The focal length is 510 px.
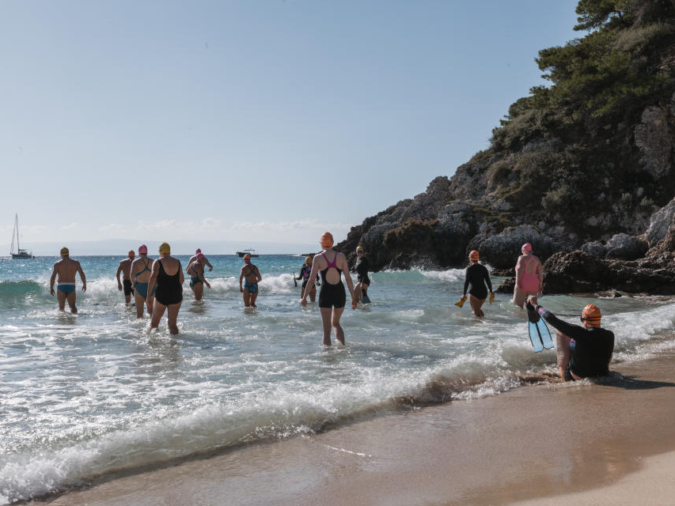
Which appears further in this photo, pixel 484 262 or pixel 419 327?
pixel 484 262

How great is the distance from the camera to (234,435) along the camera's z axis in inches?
170

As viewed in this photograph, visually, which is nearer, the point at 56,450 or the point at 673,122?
the point at 56,450

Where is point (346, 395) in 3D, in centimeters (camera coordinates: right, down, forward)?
(9, 150, 531)

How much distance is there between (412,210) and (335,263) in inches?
1498

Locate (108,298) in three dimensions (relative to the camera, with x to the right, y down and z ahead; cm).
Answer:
(-970, 193, 2122)

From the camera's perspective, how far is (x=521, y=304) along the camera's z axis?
10.6 meters

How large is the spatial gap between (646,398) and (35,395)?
6.58 m

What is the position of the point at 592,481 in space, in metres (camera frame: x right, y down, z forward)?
(1.57, 1.41, 3.16)

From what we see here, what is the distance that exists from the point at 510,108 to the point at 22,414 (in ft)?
155

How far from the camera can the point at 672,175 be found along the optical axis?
31.6 m

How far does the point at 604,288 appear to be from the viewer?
60.6 feet

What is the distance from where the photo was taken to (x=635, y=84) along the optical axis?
33170 mm

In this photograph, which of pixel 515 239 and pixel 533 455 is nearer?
pixel 533 455

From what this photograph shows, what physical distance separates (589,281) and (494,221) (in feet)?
51.6

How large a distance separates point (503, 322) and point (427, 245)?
25.6 m

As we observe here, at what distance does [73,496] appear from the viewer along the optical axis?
3.29 m

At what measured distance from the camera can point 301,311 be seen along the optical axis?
1437 centimetres

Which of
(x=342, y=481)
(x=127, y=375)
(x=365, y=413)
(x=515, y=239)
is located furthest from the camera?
(x=515, y=239)

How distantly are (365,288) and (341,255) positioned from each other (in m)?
7.25

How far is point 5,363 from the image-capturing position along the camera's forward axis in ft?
24.3

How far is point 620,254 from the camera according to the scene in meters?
24.8

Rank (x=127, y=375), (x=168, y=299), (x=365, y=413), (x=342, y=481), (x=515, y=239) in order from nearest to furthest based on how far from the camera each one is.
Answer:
(x=342, y=481), (x=365, y=413), (x=127, y=375), (x=168, y=299), (x=515, y=239)
